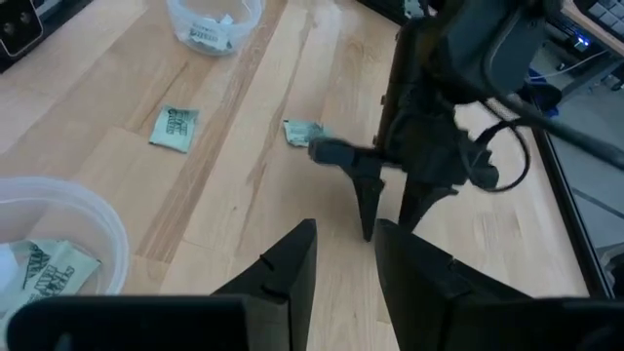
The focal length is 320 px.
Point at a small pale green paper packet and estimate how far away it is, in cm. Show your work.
Location: (174, 128)
Edge pixels: (156, 121), (193, 132)
Apparent size = √((193 - 156)² + (132 - 121)²) = 39 px
True size ≈ 3.4 cm
Depth = focal length × true size / apparent size = 320 × 3.4 / 39 = 27.9 cm
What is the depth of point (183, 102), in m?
0.32
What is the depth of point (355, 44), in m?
0.52
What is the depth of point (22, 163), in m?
0.23
